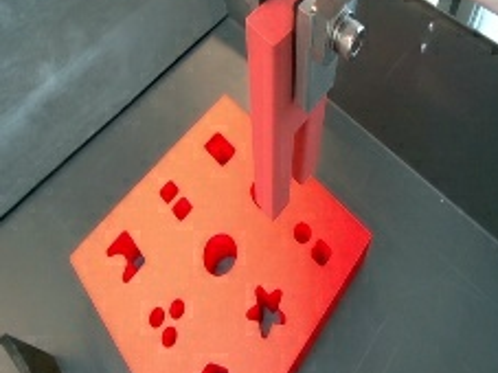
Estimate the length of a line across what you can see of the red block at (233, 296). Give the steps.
Real size ~ 23.3 cm
Endpoints: (126, 195), (300, 360)
Apparent size = sqrt((300 - 126)**2 + (360 - 195)**2) = 240 px
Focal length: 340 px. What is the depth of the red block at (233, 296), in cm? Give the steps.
Distance = focal length * real size / apparent size = 340 * 23.3 / 240 = 33.0 cm
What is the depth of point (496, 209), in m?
0.379
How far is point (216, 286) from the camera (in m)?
0.339
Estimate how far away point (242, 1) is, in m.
0.556
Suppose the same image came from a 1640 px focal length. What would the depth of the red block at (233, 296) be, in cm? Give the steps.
Distance = focal length * real size / apparent size = 1640 * 23.3 / 240 = 159.2 cm
